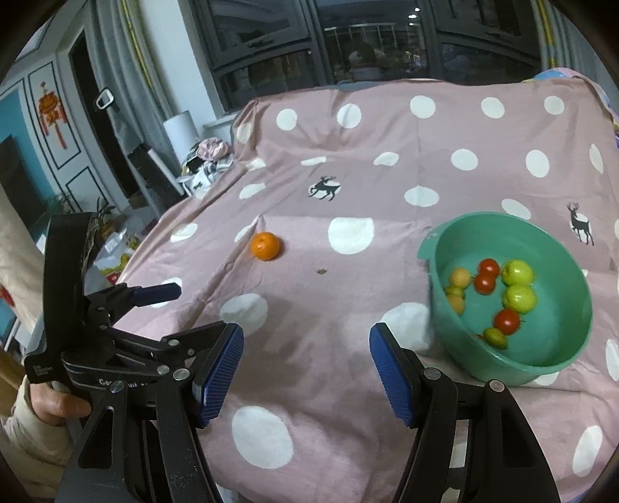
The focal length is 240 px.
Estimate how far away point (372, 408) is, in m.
0.170
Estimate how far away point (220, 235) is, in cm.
44.7
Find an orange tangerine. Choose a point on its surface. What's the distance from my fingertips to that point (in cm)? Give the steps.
Where the fingertips would meet: at (309, 330), depth ~ 12.9 cm
Orange tangerine: at (265, 245), depth ~ 34.7 cm
Forward = object depth - fingertip depth = 34.7 - 12.9 = 21.8 cm
Right of the fingertips ~ -6.3 cm
Down from the fingertips ~ -6.5 cm
Total distance = sqrt(forward**2 + right**2 + down**2) = sqrt(21.8**2 + (-6.3)**2 + (-6.5)**2) = 23.6 cm
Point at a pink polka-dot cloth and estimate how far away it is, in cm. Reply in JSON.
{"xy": [348, 309], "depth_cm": 26.9}
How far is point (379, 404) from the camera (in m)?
0.170
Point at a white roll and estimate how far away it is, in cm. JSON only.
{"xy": [181, 131], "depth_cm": 96.0}
